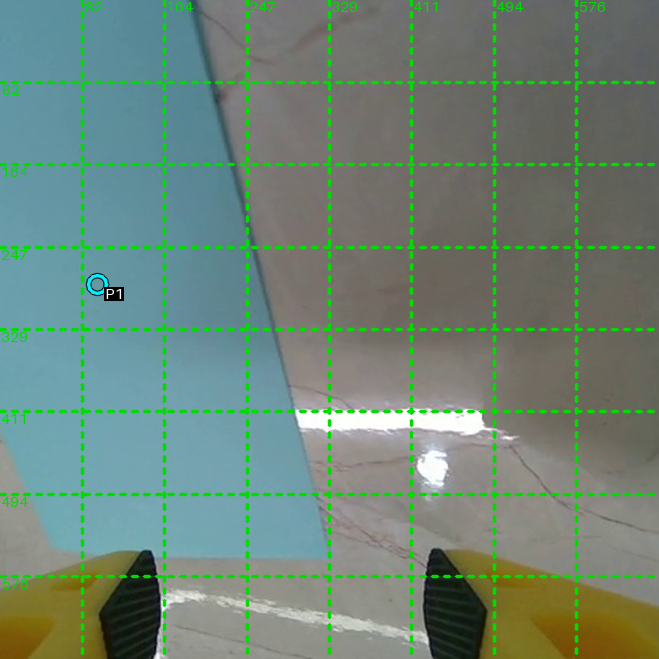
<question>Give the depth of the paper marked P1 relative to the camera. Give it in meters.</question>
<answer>0.146 meters.</answer>
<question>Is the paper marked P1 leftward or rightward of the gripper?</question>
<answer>Left.</answer>
